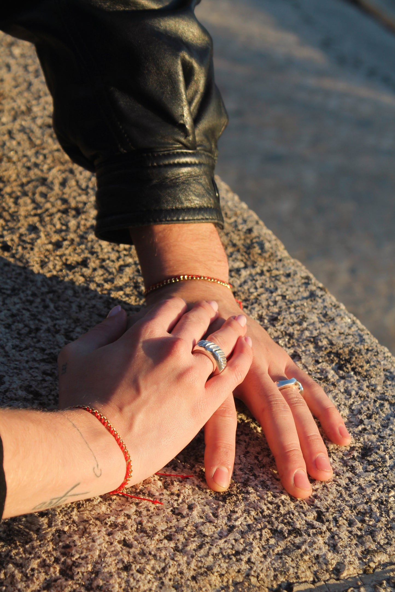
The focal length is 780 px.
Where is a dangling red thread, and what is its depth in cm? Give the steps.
Pixel: (140, 498)
Edges: (118, 492), (163, 504)
Size in the image = sqrt((163 - 118)^2 + (504 - 492)^2) = 47 px
True size ≈ 3.1 cm
Distance = focal length * true size / size in the image = 780 * 3.1 / 47 = 51.4 cm
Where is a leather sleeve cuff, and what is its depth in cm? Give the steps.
Pixel: (155, 192)
Edges: (96, 202), (214, 181)
Size in the image = sqrt((214 - 96)^2 + (202 - 181)^2) = 120 px
True size ≈ 9.6 cm
Distance = focal length * true size / size in the image = 780 * 9.6 / 120 = 62.4 cm
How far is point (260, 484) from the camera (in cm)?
54.3
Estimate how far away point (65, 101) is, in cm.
61.3
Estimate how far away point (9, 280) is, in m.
0.655
